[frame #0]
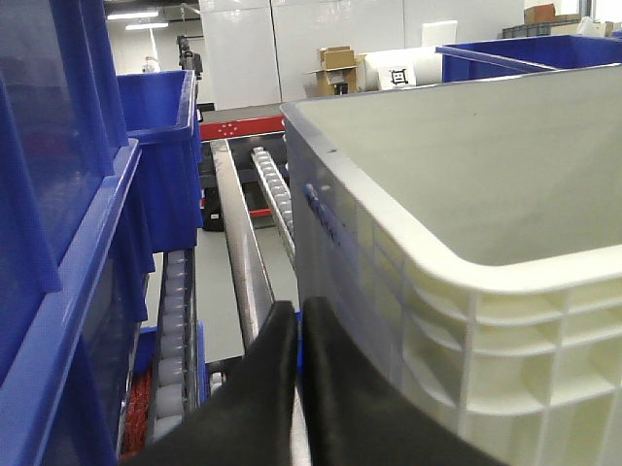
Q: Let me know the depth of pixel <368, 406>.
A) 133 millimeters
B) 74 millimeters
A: B
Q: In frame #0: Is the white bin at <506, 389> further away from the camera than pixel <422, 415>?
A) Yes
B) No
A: A
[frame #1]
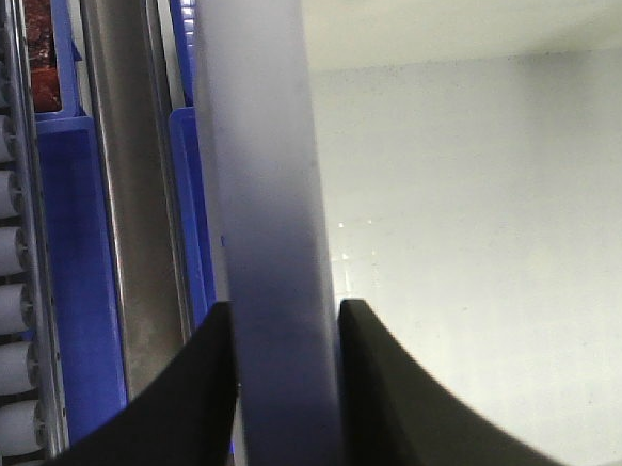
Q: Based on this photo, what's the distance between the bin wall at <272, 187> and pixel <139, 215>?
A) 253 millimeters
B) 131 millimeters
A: A
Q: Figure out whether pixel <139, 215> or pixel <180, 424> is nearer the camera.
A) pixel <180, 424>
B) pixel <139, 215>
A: A
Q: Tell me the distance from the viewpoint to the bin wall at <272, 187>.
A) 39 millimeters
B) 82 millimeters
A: B
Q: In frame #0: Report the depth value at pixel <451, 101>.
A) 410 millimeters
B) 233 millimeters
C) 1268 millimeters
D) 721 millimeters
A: A
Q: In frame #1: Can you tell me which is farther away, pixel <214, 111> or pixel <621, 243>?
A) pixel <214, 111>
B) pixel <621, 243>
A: B
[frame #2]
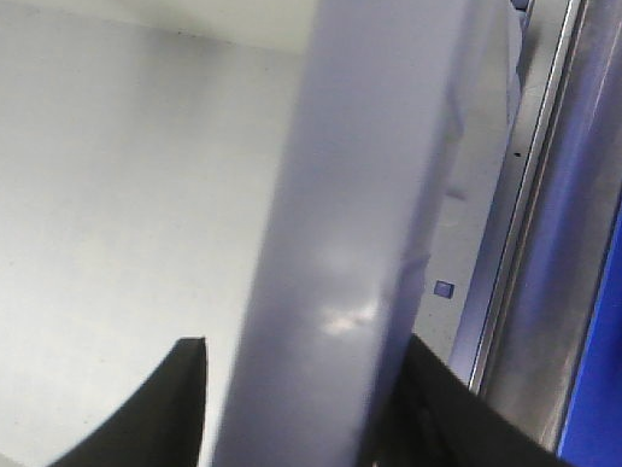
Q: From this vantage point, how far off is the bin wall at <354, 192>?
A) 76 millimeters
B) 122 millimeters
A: A
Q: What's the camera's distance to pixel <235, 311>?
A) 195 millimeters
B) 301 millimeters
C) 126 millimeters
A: B
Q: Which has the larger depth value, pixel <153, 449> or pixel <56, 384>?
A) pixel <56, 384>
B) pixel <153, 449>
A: A
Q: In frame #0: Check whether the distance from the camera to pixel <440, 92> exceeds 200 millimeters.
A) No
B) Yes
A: B
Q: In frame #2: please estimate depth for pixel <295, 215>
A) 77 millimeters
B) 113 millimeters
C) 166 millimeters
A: A
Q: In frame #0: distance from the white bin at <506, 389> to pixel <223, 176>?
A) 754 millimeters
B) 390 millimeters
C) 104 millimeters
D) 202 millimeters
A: A
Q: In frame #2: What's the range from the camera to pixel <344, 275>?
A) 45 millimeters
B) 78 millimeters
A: B
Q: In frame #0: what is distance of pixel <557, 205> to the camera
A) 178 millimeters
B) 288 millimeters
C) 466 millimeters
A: C
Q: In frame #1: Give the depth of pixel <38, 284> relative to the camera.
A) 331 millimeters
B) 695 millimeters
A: A
